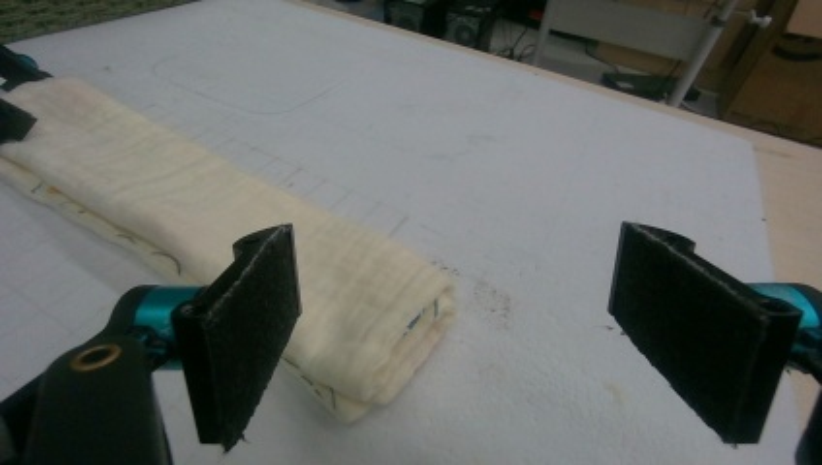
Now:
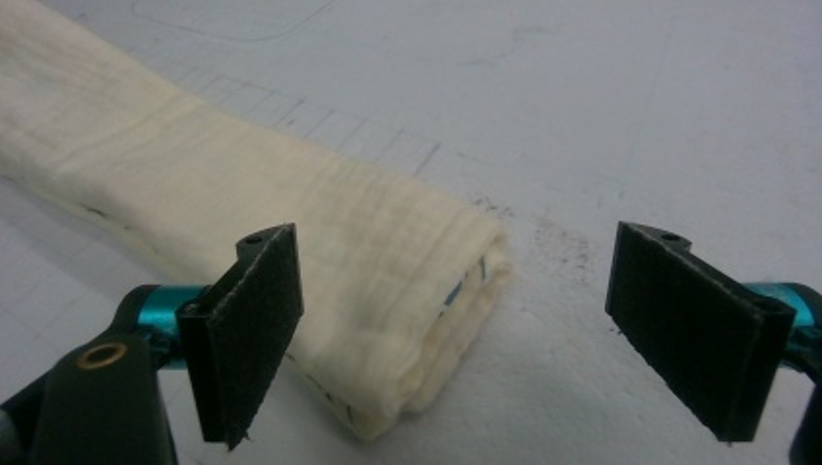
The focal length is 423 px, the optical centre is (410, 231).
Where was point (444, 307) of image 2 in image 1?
[408, 329]
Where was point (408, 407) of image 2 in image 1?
[376, 399]
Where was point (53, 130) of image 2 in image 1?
[98, 168]
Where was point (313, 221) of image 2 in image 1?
[311, 262]
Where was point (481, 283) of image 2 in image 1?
[434, 319]
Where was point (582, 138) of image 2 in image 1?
[513, 223]
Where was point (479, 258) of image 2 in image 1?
[434, 300]
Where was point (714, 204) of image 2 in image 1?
[599, 280]
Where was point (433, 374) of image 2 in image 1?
[395, 379]
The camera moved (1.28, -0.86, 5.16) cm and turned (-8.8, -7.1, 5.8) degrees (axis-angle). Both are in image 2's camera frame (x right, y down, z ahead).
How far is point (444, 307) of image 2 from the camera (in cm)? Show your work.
In image 1: (408, 329)
Lens distortion: small
Corrected for the turn = (408, 329) rotated by (8.8, 7.1, -5.8) degrees = (467, 260)
Disparity in y = 260 - 307 = -47 px
Pixels from centre = 260 - 231 = 29 px
Depth = (focal length * move down - pixels from centre * move ahead) / disparity = (423 * (-0.86) - 29 * 5.16) / (-47) = (-363.78 - 149.64) / (-47) = -513.42 / (-47) = 10.9 cm
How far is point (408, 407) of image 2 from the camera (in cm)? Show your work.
In image 1: (376, 399)
Lens distortion: small
Corrected for the turn = (376, 399) rotated by (8.8, 7.1, -5.8) degrees = (442, 327)
Disparity in y = 327 - 407 = -80 px
Pixels from centre = 327 - 231 = 96 px
Depth = (focal length * move down - pixels from centre * move ahead) / disparity = (423 * (-0.86) - 96 * 5.16) / (-80) = (-363.78 - 495.36) / (-80) = -859.14 / (-80) = 10.7 cm
